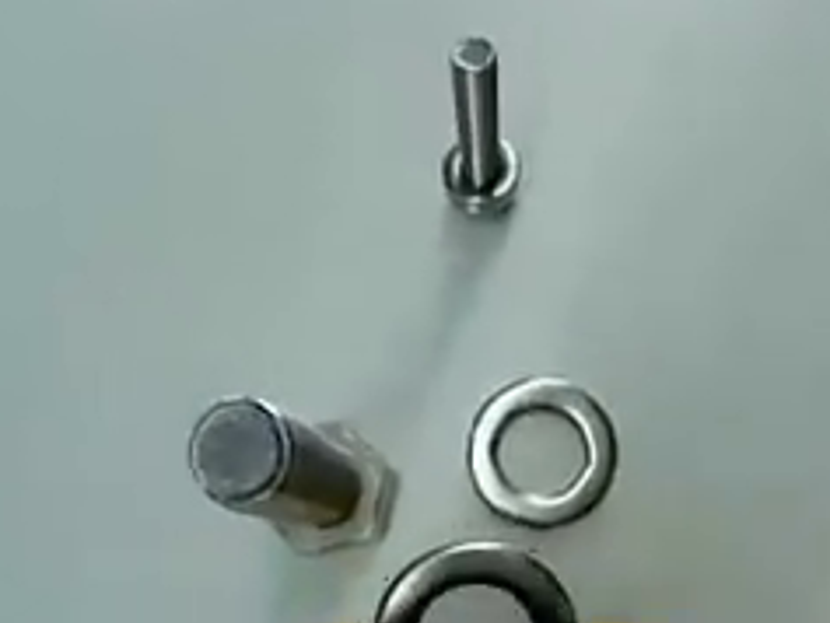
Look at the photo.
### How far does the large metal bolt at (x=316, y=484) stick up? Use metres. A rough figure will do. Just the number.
0.07

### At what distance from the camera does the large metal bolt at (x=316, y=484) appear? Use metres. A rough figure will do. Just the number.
0.13

